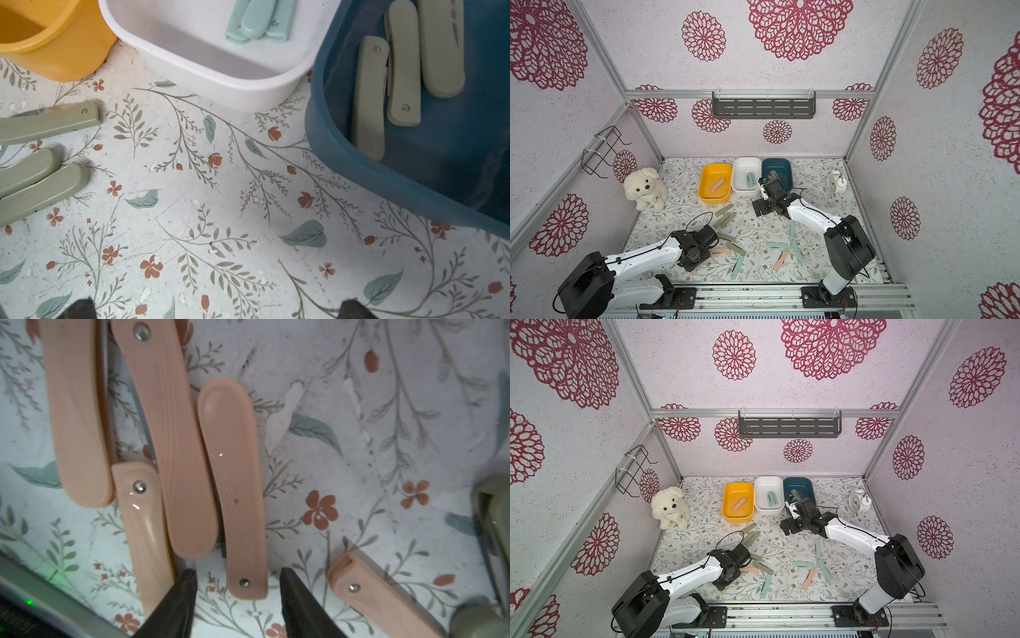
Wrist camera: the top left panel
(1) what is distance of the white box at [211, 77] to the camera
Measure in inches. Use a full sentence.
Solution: Seen from the camera, the white box at [211, 77] lies at a depth of 6.3 inches.
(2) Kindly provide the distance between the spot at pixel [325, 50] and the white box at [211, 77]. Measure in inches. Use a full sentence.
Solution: The Euclidean distance from the spot at pixel [325, 50] to the white box at [211, 77] measures 2.7 inches.
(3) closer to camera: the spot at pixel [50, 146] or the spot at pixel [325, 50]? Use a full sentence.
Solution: Between the spot at pixel [325, 50] and the spot at pixel [50, 146], the nearer to the camera turns out to be the spot at pixel [325, 50].
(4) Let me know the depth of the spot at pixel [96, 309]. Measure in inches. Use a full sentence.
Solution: The distance between the lens and the spot at pixel [96, 309] is 7.1 inches.
